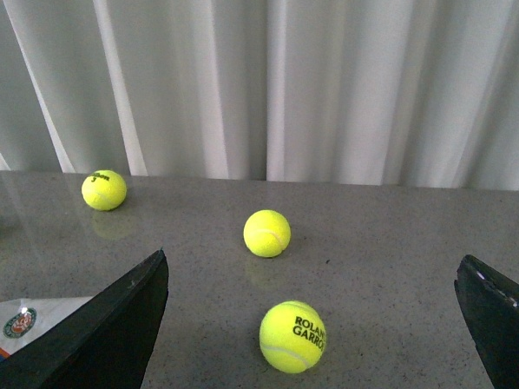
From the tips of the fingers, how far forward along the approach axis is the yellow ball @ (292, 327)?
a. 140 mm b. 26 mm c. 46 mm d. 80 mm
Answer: a. 140 mm
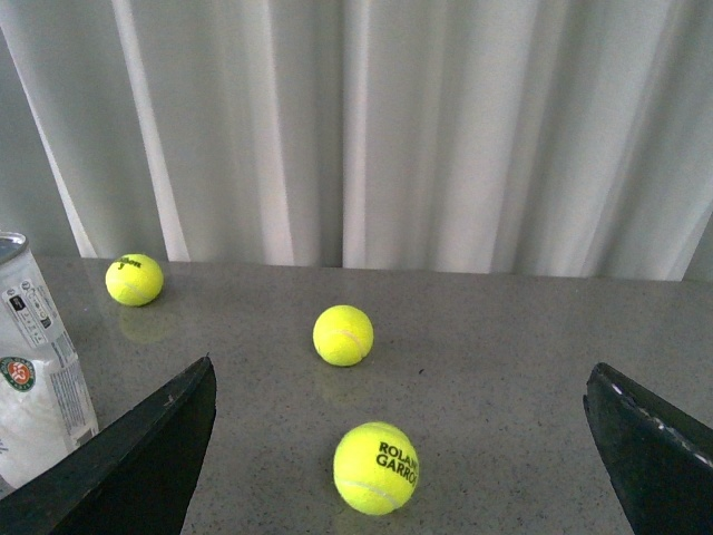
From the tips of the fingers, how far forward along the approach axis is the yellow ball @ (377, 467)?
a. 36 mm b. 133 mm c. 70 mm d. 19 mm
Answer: b. 133 mm
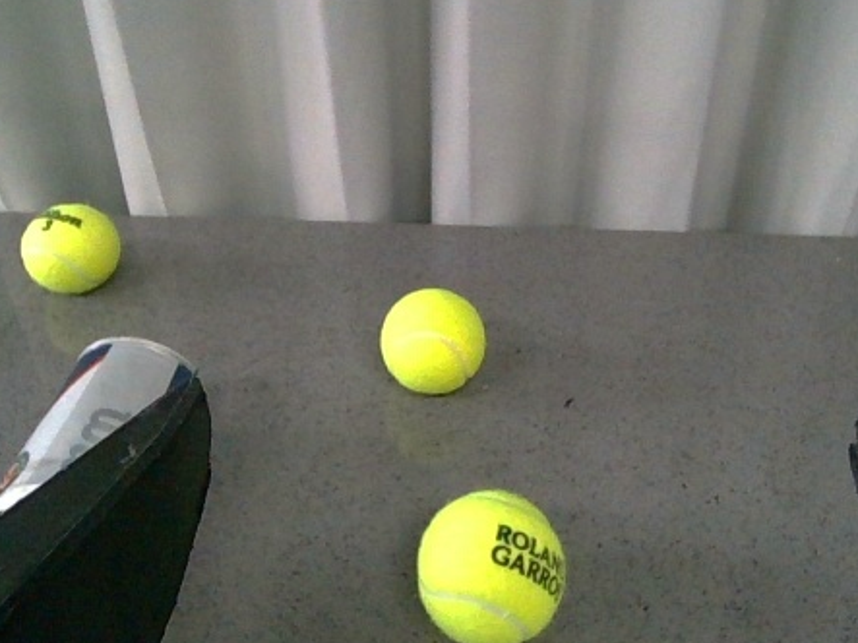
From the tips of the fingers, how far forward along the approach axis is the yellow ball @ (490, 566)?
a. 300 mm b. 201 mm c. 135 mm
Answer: c. 135 mm
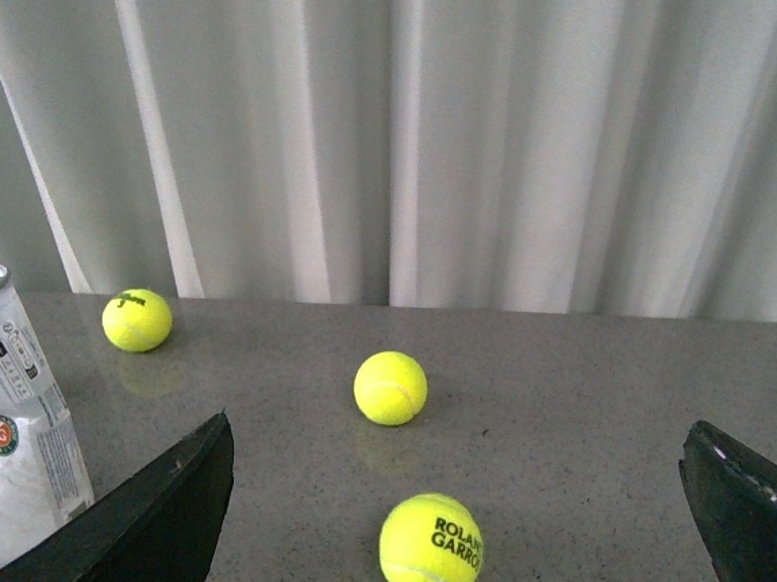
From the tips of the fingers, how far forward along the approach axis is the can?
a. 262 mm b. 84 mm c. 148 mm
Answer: c. 148 mm
